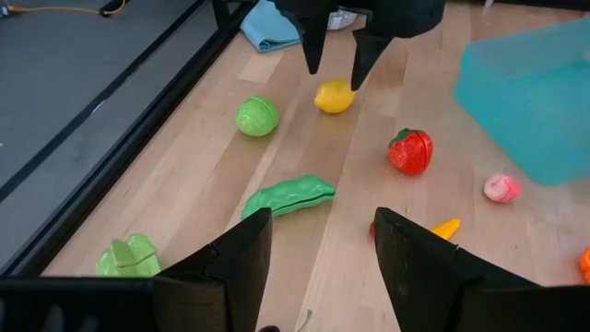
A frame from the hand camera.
To grab the glossy green toy fruit at (256, 115), should the operator jog the gripper to the left or right, as seen in the camera image? Answer in JSON.
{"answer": "left"}
Ranking the objects by how close they appear to the image's bottom edge, closest first, does the green pea pod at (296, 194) rank above the yellow lemon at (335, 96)? Answer in JSON.
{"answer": "yes"}
